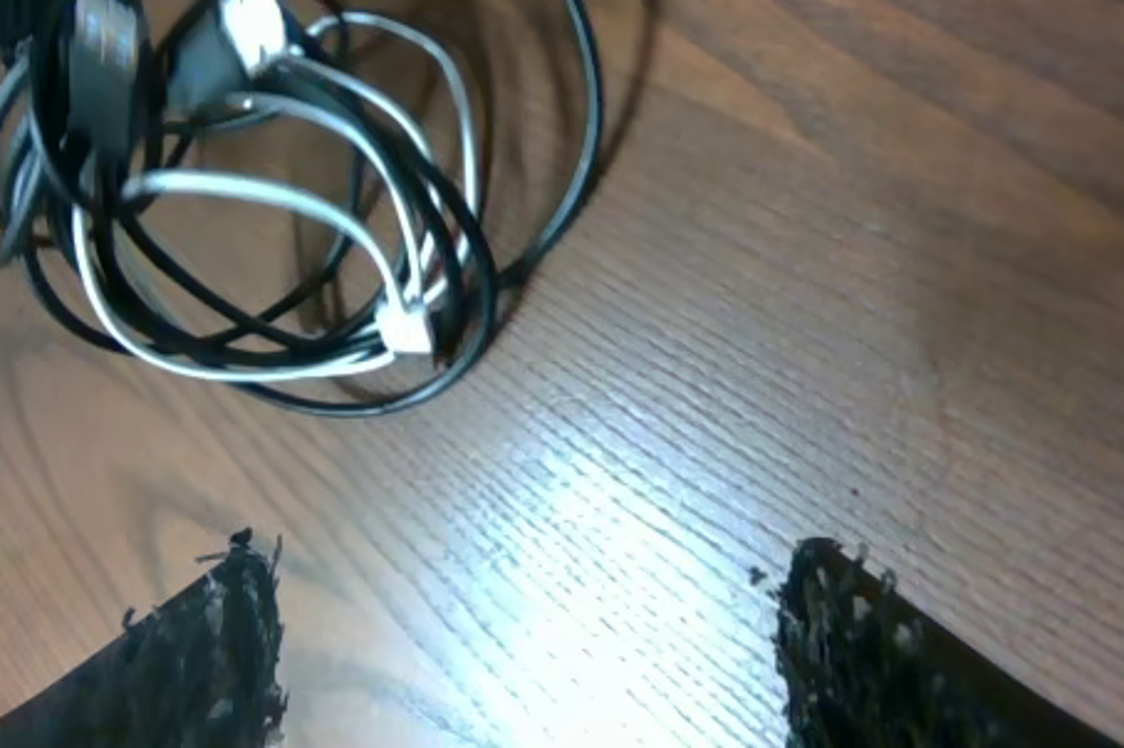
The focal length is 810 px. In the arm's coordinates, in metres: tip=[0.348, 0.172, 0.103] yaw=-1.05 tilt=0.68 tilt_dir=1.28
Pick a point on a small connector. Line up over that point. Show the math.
Small connector: at (238, 43)
Where the gripper would land: (741, 492)
Offset right in the picture ≈ -0.097 m
Offset up in the picture ≈ 0.103 m
Picture right, in the arm's axes = (cos(yaw), sin(yaw)) = (cos(-1.05), sin(-1.05)) = (0.498, -0.867)
Picture up, in the arm's axes = (-sin(yaw), cos(yaw)) = (0.867, 0.498)
Move = offset right * picture right + offset up * picture up = -0.097 * (0.498, -0.867) + 0.103 * (0.867, 0.498) = (0.041, 0.135) m
Goal = tip + move = (0.348, 0.172) + (0.041, 0.135) = (0.389, 0.307) m
Length of the move = sqrt(0.041^2 + 0.135^2) = 0.141 m
Already lined up (within 0.02 m)? 0.141 >= 0.02, so no
